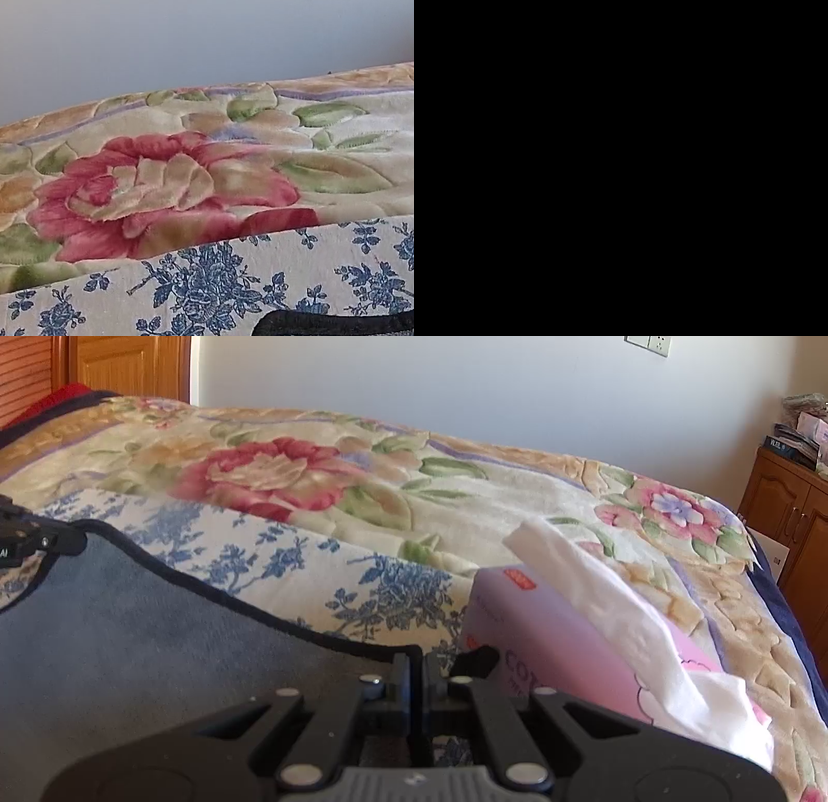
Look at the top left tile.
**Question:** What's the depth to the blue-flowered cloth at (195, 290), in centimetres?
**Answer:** It's roughly 25.0 cm from the lens.

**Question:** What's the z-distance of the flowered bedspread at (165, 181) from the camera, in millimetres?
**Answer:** Maybe 438 mm.

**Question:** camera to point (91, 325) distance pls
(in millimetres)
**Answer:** 230 mm.

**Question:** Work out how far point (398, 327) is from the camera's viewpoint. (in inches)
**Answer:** 7.3 in from the camera.

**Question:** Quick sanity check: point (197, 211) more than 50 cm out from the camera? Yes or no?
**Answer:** no

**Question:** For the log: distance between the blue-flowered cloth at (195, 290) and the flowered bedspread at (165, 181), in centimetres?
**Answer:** It's about 19.9 cm.

